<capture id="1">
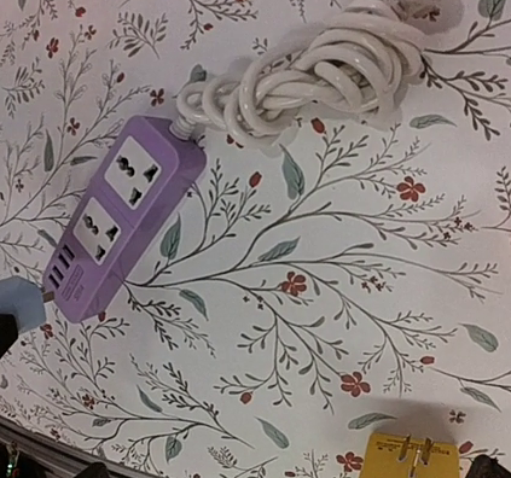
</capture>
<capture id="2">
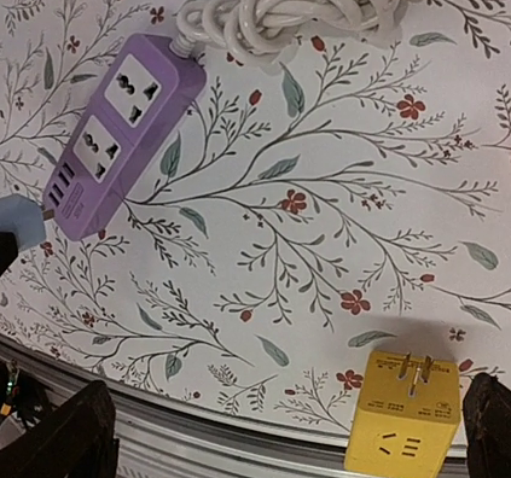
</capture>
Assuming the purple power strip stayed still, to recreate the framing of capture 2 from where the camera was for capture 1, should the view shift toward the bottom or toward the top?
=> toward the bottom
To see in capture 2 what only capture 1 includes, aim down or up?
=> up
